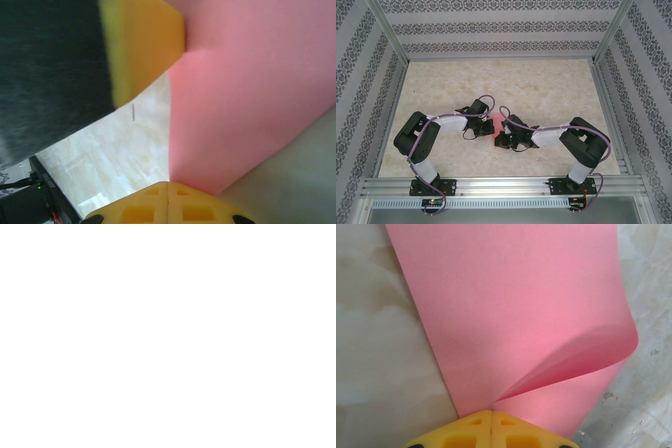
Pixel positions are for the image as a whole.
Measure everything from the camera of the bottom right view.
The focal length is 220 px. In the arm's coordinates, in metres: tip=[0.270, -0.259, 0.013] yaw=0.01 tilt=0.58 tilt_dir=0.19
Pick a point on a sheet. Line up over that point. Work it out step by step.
Sheet: at (510, 289)
Where the gripper would land: (489, 419)
Offset right in the picture ≈ 0.011 m
Offset up in the picture ≈ 0.055 m
Picture right, in the arm's axes = (cos(yaw), sin(yaw)) = (cos(0.01), sin(0.01)) = (1.000, 0.010)
Picture up, in the arm's axes = (-sin(yaw), cos(yaw)) = (-0.010, 1.000)
Move = offset right × picture right + offset up × picture up = 0.011 × (1.000, 0.010) + 0.055 × (-0.010, 1.000) = (0.010, 0.055) m
New position = tip + move = (0.270, -0.259) + (0.010, 0.055) = (0.280, -0.204) m
Distance to move = √(0.010² + 0.055²) = 0.056 m
Lined up already (within 0.02 m)? 0.056 ≥ 0.02, so no
